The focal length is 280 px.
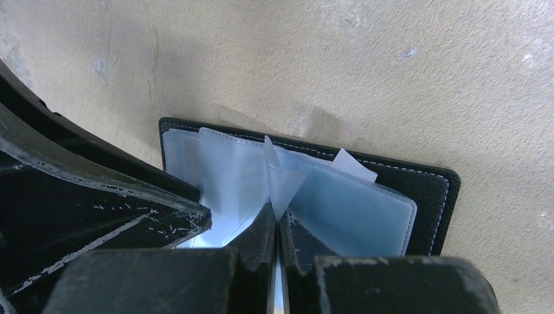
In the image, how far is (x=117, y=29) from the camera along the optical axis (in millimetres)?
168

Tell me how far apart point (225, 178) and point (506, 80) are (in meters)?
0.125

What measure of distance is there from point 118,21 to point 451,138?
187 mm

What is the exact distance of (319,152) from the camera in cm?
13.0

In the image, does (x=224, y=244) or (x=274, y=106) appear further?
(x=224, y=244)

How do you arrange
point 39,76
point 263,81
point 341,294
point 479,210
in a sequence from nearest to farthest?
point 341,294, point 479,210, point 263,81, point 39,76

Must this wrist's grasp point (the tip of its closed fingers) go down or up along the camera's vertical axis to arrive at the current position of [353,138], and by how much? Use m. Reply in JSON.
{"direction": "up", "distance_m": 0.036}

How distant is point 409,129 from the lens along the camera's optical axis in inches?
4.42

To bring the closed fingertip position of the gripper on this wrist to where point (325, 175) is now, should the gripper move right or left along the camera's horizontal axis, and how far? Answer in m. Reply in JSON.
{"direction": "right", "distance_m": 0.021}

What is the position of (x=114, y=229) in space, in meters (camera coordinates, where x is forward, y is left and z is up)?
(0.113, 0.068, -0.027)

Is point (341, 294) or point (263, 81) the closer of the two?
point (341, 294)

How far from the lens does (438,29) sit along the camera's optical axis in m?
0.098

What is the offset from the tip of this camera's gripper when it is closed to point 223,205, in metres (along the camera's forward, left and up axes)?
(0.008, 0.031, 0.002)

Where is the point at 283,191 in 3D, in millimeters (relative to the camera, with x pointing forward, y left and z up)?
(129, 0, -14)

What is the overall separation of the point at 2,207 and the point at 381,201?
0.127 meters

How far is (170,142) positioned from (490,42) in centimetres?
15.5

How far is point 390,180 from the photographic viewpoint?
116 mm

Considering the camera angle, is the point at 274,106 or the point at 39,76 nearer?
the point at 274,106

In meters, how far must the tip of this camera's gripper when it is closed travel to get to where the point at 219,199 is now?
0.034

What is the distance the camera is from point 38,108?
0.106 m

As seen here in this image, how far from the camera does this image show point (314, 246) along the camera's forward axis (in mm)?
85

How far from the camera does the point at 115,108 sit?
19.3 centimetres

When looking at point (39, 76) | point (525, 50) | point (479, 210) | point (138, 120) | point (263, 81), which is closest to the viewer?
point (525, 50)

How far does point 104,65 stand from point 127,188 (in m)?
0.120

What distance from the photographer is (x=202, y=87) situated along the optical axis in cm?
15.3

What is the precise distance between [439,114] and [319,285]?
0.098 metres

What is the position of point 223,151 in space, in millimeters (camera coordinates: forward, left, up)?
(148, 31, 5)
